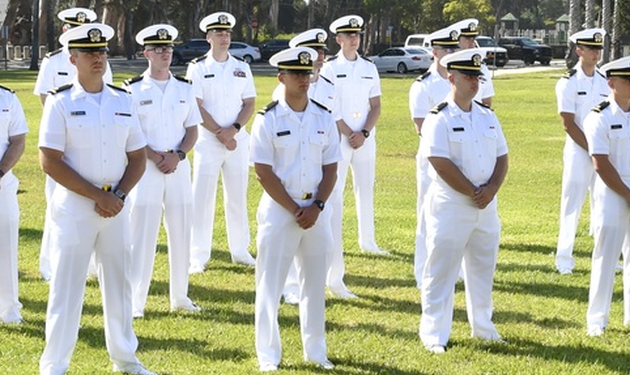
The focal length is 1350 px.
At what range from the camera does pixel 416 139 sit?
93.7 feet

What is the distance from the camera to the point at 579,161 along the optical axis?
498 inches

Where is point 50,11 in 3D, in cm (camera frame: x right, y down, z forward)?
(-1317, -884, 6878)

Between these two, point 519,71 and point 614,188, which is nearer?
point 614,188

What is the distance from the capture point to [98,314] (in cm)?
1064

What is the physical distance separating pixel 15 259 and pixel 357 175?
385cm

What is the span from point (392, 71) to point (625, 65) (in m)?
56.9

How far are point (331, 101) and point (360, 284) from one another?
166cm

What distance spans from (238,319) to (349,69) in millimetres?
3066

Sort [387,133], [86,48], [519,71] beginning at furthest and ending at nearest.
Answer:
[519,71]
[387,133]
[86,48]

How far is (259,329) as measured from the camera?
28.6 ft

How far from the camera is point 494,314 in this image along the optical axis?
10580mm

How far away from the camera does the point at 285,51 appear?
9.18m

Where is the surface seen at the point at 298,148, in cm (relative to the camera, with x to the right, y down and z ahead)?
(-10, -25, 866)

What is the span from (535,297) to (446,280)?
230cm

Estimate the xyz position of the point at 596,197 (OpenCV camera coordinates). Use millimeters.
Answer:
(2085, 80, 9876)

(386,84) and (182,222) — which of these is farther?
(386,84)

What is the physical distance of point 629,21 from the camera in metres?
70.9

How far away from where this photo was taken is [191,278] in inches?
481

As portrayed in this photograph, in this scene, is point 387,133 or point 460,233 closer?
point 460,233

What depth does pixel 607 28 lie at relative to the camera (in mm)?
62160

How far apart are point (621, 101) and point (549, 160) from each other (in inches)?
586

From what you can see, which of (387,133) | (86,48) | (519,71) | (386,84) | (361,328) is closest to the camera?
(86,48)
